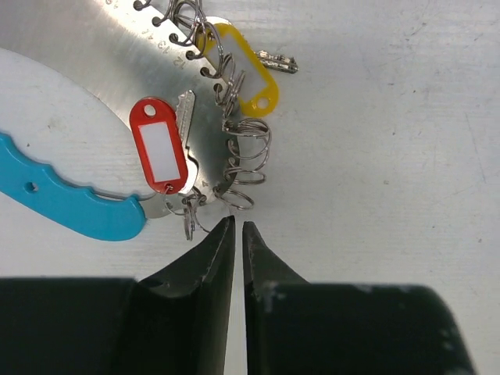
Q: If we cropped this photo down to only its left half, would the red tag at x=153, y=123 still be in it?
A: Yes.
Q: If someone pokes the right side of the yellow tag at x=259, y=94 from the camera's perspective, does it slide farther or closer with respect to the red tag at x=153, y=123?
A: Closer.
